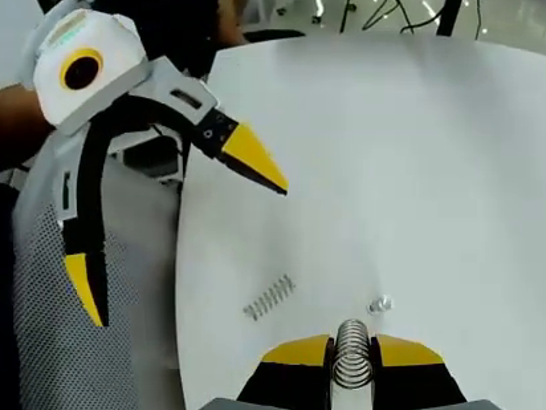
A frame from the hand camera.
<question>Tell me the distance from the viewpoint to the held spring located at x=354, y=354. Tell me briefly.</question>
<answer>Along the camera's viewing axis, the held spring located at x=354, y=354 is 4.0 inches out.</answer>
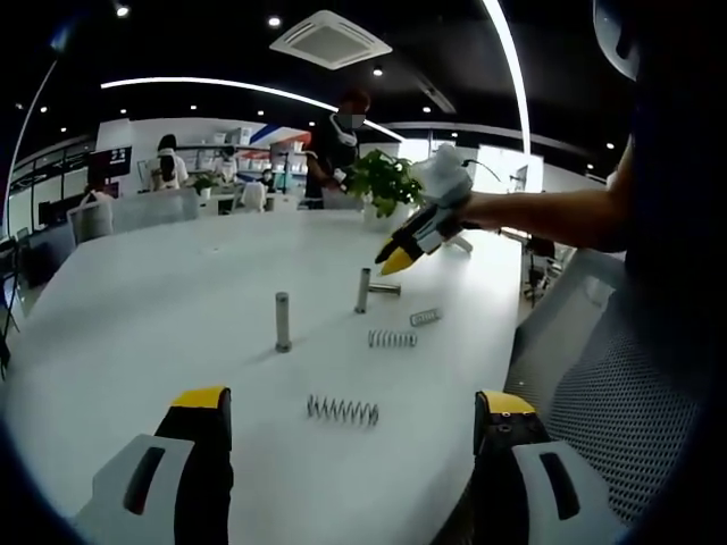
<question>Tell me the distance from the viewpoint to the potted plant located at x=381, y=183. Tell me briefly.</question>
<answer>Along the camera's viewing axis, the potted plant located at x=381, y=183 is 32.6 inches out.</answer>
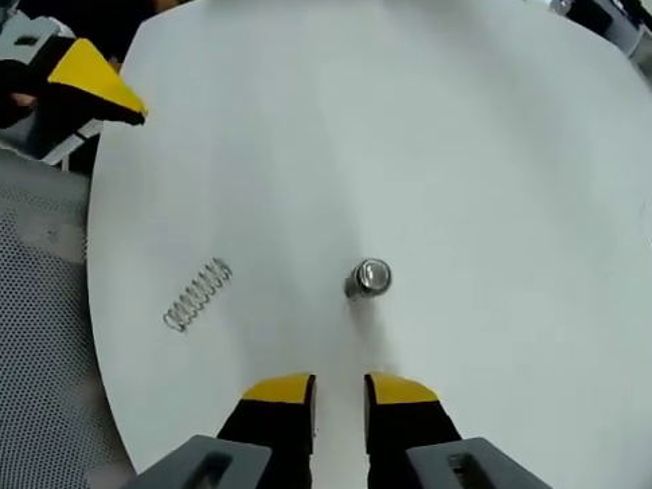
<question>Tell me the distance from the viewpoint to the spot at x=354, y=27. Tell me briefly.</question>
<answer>Along the camera's viewing axis, the spot at x=354, y=27 is 8.9 inches out.</answer>
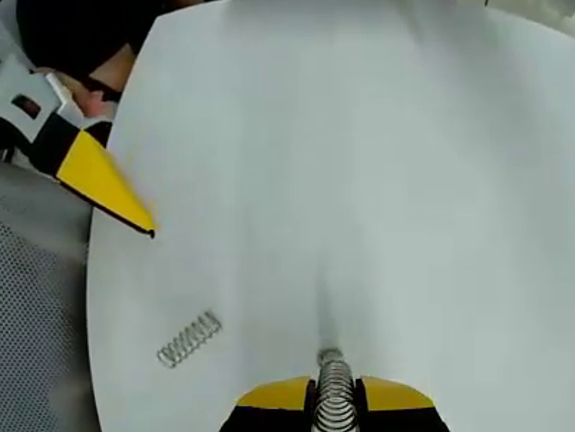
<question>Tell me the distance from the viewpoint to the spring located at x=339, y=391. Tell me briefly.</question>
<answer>Along the camera's viewing axis, the spring located at x=339, y=391 is 4.2 inches out.</answer>
